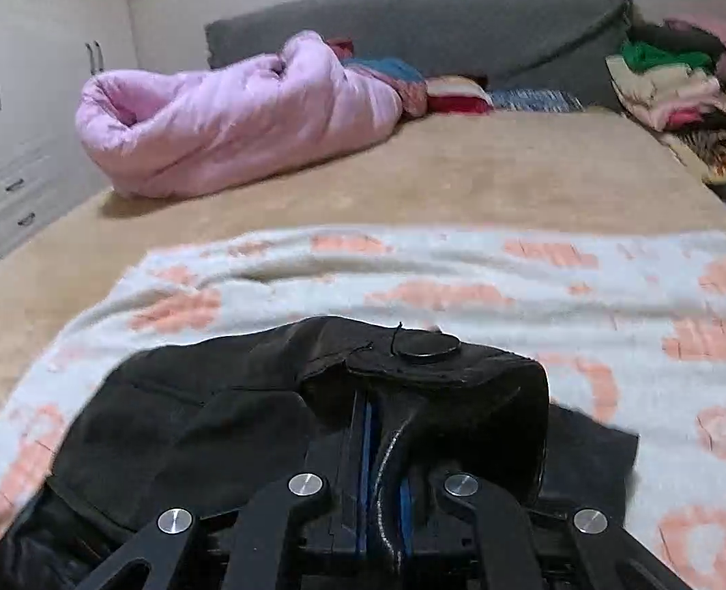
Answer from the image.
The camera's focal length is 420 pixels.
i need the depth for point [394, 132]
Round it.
Around 125 cm.

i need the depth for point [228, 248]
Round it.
Around 62 cm.

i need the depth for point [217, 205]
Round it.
Around 90 cm.

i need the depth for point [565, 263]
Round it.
Around 48 cm.

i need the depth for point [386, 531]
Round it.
Around 7 cm.

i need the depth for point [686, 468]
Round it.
Around 23 cm.

